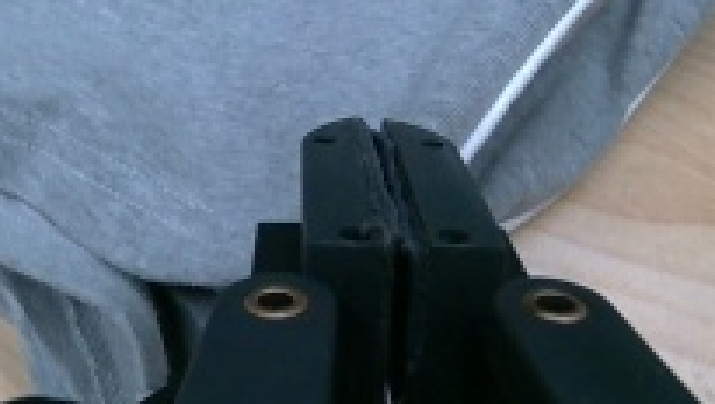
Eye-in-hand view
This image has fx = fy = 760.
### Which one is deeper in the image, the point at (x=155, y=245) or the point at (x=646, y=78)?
the point at (x=646, y=78)

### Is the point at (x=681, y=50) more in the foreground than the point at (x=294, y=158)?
no

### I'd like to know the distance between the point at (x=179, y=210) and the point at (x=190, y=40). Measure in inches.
2.3 inches

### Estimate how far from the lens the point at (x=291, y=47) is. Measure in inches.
7.9 inches

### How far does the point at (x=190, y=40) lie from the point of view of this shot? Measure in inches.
7.9 inches

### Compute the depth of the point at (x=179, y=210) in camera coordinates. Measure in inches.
6.5 inches

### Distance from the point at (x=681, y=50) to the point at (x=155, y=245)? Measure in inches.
6.3 inches

